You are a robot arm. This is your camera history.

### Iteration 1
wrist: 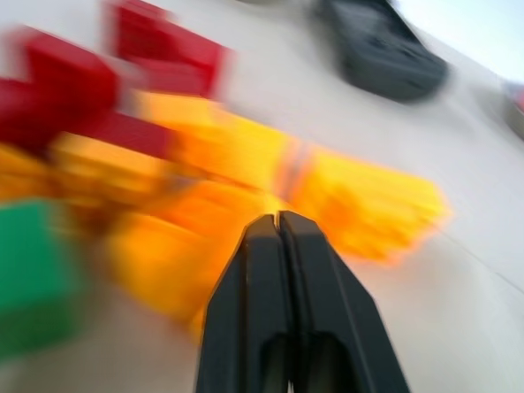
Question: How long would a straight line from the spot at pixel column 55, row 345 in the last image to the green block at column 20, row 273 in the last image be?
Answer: Estimated: 3.2 cm.

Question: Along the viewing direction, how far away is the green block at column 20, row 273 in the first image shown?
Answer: Maybe 9.2 cm.


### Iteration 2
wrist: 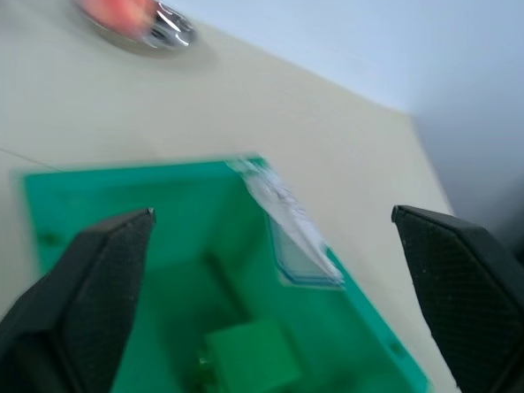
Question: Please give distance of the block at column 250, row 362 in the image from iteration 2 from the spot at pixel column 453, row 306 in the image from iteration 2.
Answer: Straight line: 13.8 cm.

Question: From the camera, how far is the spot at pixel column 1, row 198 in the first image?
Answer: Maybe 12.1 cm.

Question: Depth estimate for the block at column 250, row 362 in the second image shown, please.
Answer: Somewhere near 18.5 cm.

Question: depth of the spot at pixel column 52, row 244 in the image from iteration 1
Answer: The depth is 10.1 cm.

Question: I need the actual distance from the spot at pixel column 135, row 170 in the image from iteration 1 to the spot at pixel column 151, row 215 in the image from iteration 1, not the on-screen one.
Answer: Close to 1.7 cm.

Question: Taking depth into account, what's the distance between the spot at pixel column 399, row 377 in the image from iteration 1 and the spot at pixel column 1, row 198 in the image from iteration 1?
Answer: Estimated: 13.5 cm.

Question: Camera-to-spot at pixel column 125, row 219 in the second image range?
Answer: Estimated at 8.5 cm.

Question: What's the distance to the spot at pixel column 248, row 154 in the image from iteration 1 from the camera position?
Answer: Close to 16.4 cm.

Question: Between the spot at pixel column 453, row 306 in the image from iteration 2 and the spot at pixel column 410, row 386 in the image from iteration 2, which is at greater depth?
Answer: The spot at pixel column 410, row 386 in the image from iteration 2 is the farther one.

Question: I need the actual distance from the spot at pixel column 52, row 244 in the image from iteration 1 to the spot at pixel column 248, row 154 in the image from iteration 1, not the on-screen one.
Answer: Somewhere around 9.0 cm.

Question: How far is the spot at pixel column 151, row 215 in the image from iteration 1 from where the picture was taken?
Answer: 12.7 cm.

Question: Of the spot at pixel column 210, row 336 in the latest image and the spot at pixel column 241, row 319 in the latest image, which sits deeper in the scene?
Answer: I think the spot at pixel column 241, row 319 in the latest image.

